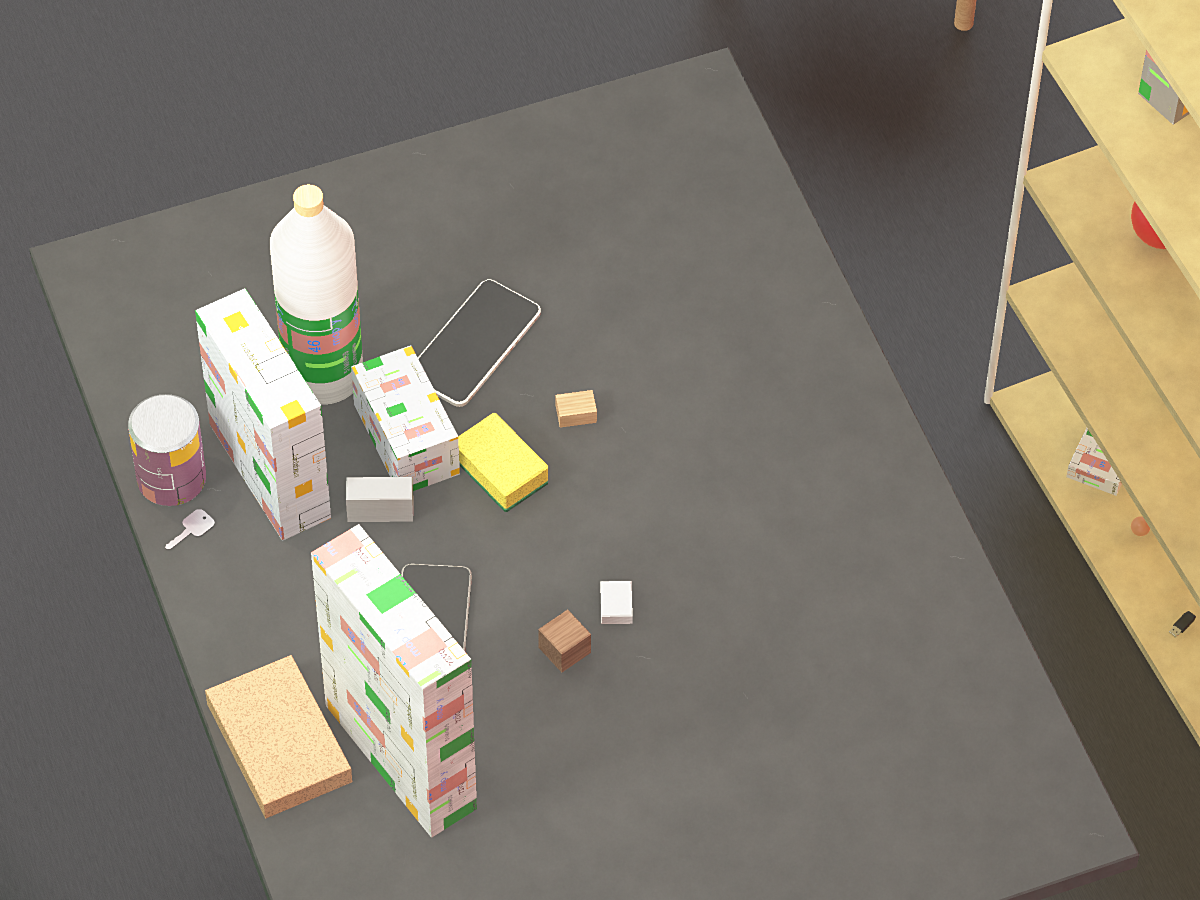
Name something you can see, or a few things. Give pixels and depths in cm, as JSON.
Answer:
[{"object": "cube", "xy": [564, 640], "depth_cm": 417.3}]

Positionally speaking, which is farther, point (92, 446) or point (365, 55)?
point (365, 55)

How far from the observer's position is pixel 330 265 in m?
4.192

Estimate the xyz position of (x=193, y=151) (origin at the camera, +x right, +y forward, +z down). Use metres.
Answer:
(-0.579, 5.770, -0.425)

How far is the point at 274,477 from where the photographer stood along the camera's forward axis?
419.0 centimetres

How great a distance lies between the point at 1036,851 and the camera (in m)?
4.083

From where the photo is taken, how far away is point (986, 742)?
4153mm

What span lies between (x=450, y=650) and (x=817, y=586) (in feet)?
1.776

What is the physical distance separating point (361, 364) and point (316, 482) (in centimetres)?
16.1

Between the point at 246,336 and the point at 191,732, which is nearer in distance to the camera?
the point at 246,336

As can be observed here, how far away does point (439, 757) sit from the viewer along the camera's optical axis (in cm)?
396.9

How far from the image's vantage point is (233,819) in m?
5.163

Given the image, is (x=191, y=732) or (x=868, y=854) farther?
(x=191, y=732)

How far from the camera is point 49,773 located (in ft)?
17.056

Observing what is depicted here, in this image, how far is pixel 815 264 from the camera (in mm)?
4495

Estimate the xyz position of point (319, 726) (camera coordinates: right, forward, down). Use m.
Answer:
(-0.286, 4.125, 0.281)

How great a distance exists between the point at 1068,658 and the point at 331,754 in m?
1.491

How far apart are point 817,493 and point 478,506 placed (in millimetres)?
362
